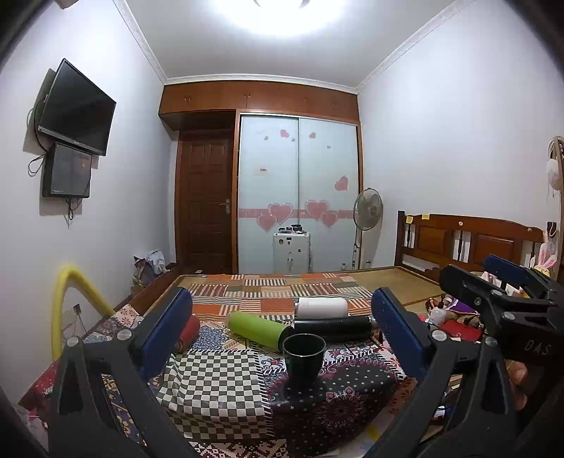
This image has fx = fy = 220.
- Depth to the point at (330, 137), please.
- 2.46 meters.
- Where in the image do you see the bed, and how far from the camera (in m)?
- (394, 282), 1.40 meters
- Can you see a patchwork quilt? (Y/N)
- Y.
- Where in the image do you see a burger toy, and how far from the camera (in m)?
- I can't see the burger toy here.
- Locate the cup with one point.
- (304, 357)
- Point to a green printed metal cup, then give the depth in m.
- I can't tell, because I don't see any green printed metal cup.
